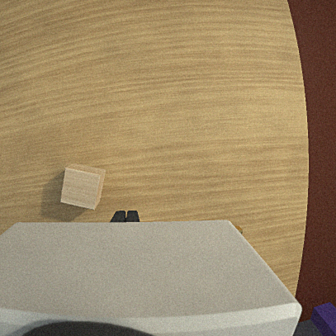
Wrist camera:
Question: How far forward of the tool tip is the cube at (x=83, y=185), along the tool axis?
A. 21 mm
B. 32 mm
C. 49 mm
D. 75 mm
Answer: C

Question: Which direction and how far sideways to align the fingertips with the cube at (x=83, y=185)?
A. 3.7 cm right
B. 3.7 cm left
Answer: B

